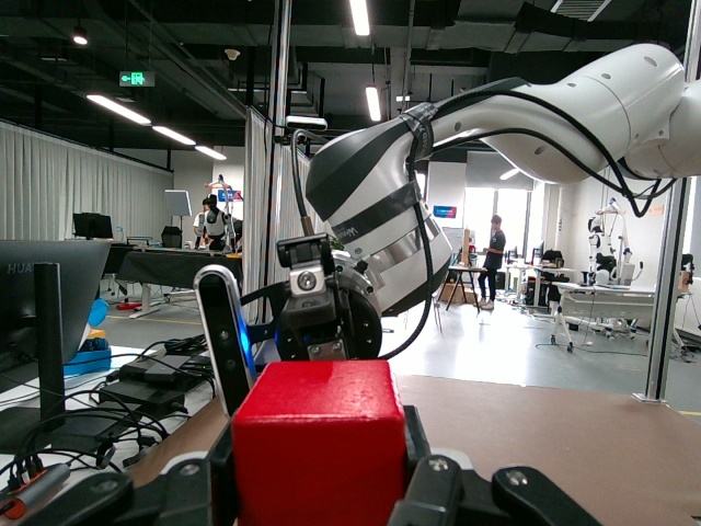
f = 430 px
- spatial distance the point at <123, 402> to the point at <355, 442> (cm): 101.9
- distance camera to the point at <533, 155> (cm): 46.7
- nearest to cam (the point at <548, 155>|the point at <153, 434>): point at <548, 155>
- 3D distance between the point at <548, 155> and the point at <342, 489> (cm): 44.4
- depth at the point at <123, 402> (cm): 95.5
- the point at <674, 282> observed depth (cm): 127.5
